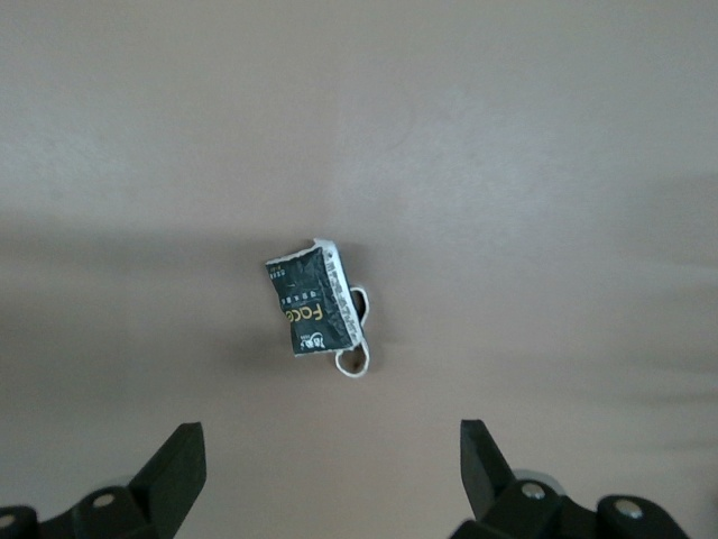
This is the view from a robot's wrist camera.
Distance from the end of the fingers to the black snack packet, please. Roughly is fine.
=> 159 millimetres
